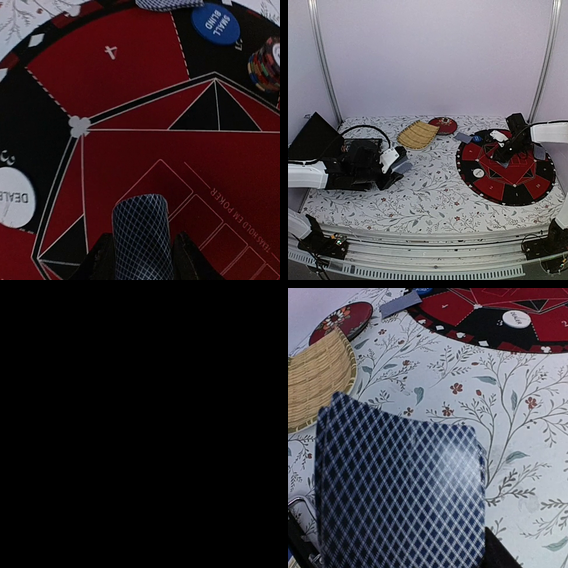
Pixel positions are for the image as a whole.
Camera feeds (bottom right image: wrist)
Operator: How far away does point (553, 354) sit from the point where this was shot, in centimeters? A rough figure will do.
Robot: Around 26 cm
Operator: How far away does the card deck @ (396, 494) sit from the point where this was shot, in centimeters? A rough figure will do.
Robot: Around 6 cm
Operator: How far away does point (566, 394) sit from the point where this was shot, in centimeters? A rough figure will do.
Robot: Around 23 cm
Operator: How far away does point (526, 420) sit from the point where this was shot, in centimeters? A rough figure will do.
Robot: Around 23 cm
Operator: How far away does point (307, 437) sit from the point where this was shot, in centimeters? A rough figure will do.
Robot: Around 29 cm
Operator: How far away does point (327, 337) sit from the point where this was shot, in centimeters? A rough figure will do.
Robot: Around 35 cm
